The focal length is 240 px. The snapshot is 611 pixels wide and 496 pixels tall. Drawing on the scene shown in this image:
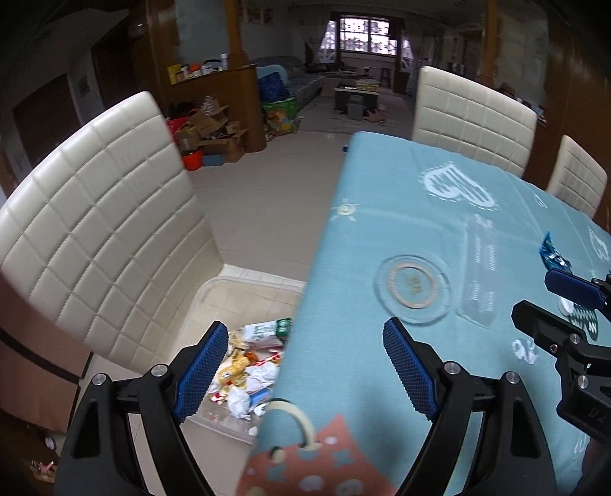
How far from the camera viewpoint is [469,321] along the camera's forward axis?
0.197 meters

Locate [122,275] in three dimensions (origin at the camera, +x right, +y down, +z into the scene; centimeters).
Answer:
(-32.6, 2.9, 32.2)

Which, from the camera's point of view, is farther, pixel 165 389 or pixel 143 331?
pixel 143 331

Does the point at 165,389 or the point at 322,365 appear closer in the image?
the point at 165,389

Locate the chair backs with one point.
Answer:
[95,213]

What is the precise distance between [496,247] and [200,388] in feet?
1.228

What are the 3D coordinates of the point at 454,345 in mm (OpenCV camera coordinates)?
(145, 84, 183)

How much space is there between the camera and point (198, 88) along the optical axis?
1.568 metres

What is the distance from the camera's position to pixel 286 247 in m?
1.301

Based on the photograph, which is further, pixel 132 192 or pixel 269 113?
pixel 269 113

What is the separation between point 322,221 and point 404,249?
1.177m

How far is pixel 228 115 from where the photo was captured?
1785mm

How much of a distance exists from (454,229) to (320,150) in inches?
79.20

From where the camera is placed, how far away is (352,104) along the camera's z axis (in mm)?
2516

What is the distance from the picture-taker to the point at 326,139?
7.258 feet

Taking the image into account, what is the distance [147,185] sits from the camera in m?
0.337

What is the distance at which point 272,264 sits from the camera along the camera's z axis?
1.232 metres

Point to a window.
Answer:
(360, 36)

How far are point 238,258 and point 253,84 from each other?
1.555 metres
